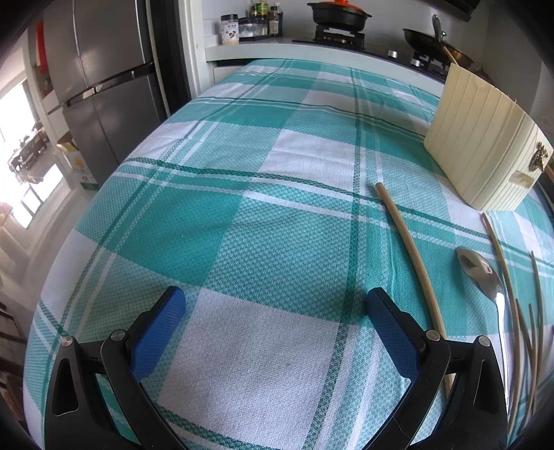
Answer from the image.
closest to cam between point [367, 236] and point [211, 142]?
Point [367, 236]
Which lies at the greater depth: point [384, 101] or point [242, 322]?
Point [384, 101]
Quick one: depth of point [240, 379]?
8.4 cm
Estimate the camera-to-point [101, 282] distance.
10.9 cm
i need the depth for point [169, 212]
14.5 cm
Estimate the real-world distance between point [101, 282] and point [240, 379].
11.3 cm
